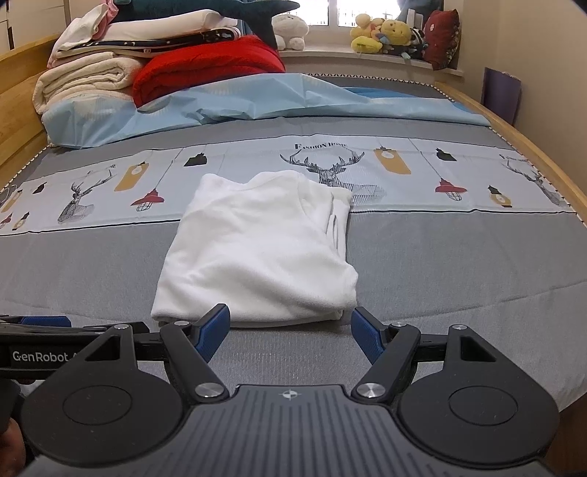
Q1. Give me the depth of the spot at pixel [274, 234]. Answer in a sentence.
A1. In this image, the depth of the spot at pixel [274, 234] is roughly 352 mm.

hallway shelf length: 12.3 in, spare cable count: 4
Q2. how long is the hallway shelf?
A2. 12.3 in

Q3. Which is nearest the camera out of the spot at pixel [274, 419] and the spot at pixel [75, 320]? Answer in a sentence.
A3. Of the spot at pixel [75, 320] and the spot at pixel [274, 419], the one nearer the lens is the spot at pixel [274, 419].

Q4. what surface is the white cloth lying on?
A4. It's lying on a bed covered with a grey sheet that has a printed band across it.

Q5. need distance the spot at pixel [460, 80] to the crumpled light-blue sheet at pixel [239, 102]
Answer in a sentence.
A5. In the real scene, the spot at pixel [460, 80] and the crumpled light-blue sheet at pixel [239, 102] are separated by 1264 mm, point to point.

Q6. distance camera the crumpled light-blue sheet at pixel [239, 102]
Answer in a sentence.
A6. In camera coordinates, the crumpled light-blue sheet at pixel [239, 102] has a depth of 789 mm.

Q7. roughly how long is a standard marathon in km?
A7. About 42.2 km

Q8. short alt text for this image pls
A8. Gripper over a bed with folded white cloth

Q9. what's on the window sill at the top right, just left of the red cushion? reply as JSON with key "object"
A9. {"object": "plush toys"}

